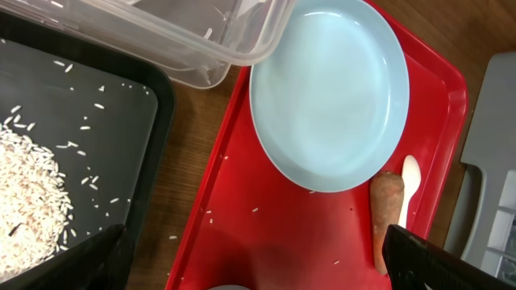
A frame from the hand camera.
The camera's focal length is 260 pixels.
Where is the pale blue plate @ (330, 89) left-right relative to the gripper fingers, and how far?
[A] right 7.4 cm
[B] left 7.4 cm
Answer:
[A] right 7.4 cm
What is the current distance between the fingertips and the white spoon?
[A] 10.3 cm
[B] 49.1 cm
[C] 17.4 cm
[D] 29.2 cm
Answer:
[D] 29.2 cm
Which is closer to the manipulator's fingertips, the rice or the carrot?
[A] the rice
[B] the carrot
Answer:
[A] the rice
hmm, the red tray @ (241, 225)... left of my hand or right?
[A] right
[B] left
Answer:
[B] left
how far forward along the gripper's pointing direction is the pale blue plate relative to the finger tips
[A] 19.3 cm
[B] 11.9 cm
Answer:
[A] 19.3 cm
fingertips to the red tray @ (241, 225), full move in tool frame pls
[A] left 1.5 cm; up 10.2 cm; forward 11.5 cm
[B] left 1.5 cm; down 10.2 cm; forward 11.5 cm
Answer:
[B] left 1.5 cm; down 10.2 cm; forward 11.5 cm
